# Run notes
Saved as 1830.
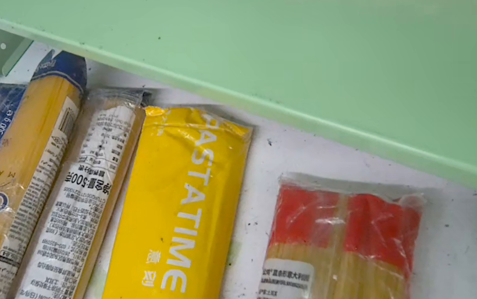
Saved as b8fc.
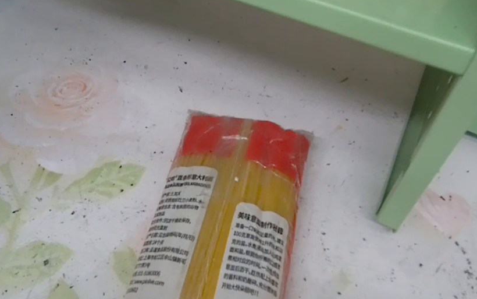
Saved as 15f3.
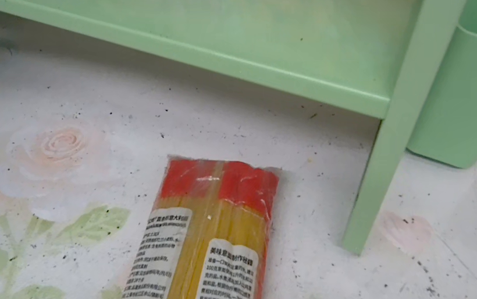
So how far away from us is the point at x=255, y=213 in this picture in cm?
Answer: 25.6 centimetres
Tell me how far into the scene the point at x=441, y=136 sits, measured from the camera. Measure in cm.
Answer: 29.6 centimetres
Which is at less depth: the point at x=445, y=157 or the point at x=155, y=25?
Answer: the point at x=155, y=25
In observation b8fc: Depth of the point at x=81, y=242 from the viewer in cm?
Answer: 23.3 centimetres
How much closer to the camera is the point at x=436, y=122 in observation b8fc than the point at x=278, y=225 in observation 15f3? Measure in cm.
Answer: 10.4 centimetres
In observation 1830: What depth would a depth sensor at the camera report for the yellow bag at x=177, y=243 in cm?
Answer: 24.5 centimetres
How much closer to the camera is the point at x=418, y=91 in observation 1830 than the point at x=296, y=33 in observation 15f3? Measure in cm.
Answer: 6.3 centimetres
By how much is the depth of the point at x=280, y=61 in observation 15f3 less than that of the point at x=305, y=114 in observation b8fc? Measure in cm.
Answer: 11.4 centimetres
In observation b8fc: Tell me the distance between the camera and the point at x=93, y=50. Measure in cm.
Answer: 34.3 centimetres
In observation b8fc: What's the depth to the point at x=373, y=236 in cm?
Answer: 24.8 centimetres
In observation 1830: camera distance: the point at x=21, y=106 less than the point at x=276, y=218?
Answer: nope
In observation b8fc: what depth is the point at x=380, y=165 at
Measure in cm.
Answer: 28.3 centimetres
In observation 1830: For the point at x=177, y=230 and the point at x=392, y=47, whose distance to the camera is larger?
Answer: the point at x=177, y=230
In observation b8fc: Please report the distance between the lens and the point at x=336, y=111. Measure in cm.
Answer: 31.3 centimetres
